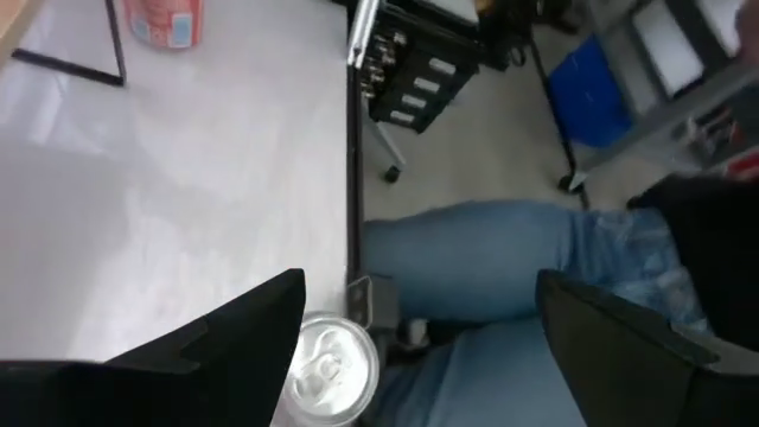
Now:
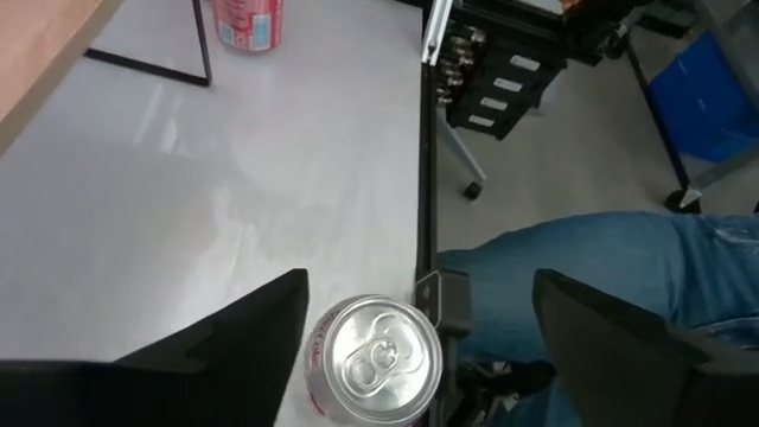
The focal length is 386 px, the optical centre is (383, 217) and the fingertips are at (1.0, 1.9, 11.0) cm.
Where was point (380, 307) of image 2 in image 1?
[324, 325]
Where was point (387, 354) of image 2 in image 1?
[332, 366]
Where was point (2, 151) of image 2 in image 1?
out of view
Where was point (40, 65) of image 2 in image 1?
out of view
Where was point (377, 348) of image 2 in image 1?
[323, 362]
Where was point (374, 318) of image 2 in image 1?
[319, 335]
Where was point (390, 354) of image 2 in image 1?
[335, 365]
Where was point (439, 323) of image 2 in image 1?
[370, 324]
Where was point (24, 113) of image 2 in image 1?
out of view
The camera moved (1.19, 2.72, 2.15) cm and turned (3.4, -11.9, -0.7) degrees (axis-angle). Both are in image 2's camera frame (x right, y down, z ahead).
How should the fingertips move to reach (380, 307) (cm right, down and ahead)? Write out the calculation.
Match in image 1: (324, 325)
Lens distortion: small
Corrected for the turn = (324, 325) rotated by (-3.4, 11.9, 0.7) degrees = (403, 349)
Disparity in y = 349 - 307 = 42 px
Pixels from centre = 349 - 217 = 132 px
Depth = (focal length · move down - pixels from centre · move ahead) / disparity = (386 · 2.72 - 132 · 2.15) / 42 = (1049.92 - 283.8) / 42 = 766.12 / 42 = 18.2 cm
Right of the camera = (x - centre x) · depth / focal length = (380 - 383) · 18.2 / 386 = -0.1 cm
Down from the camera = (y - centre y) · depth / focal length = (307 - 217) · 18.2 / 386 = 4.2 cm
Offset = (right, down, depth) - fingertips = (-0.1, 4.2, 18.2) - (1.0, 1.9, 11.0) = (-1.1, 2.3, 7.2) cm
Between the fingers? no
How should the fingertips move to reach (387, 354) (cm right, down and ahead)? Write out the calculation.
Match in image 1: (332, 366)
Lens distortion: small
Corrected for the turn = (332, 366) rotated by (-3.4, 11.9, 0.7) degrees = (410, 392)
Disparity in y = 392 - 354 = 38 px
Pixels from centre = 392 - 217 = 175 px
Depth = (focal length · move down - pixels from centre · move ahead) / disparity = (386 · 2.72 - 175 · 2.15) / 38 = (1049.92 - 376.25) / 38 = 673.67 / 38 = 17.7 cm
Right of the camera = (x - centre x) · depth / focal length = (387 - 383) · 17.7 / 386 = 0.2 cm
Down from the camera = (y - centre y) · depth / focal length = (354 - 217) · 17.7 / 386 = 6.3 cm
Offset = (right, down, depth) - fingertips = (0.2, 6.3, 17.7) - (1.0, 1.9, 11.0) = (-0.8, 4.4, 6.7) cm
Between the fingers? no
